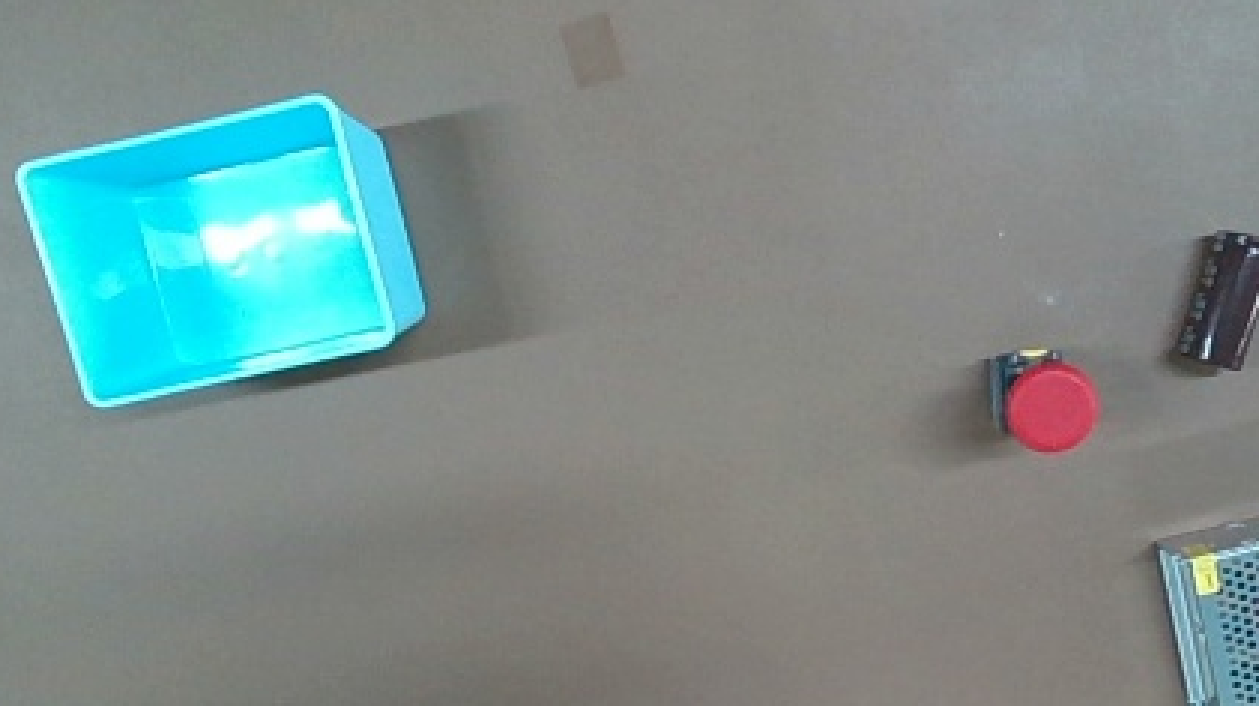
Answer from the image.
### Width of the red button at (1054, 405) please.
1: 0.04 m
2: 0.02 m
1: 0.04 m

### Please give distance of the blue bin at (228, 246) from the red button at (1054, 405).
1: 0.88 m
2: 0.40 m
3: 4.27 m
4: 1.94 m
2: 0.40 m

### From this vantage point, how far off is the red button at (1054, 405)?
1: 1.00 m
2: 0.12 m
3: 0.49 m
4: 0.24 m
3: 0.49 m

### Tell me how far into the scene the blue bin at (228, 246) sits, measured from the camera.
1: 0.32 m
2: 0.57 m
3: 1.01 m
2: 0.57 m

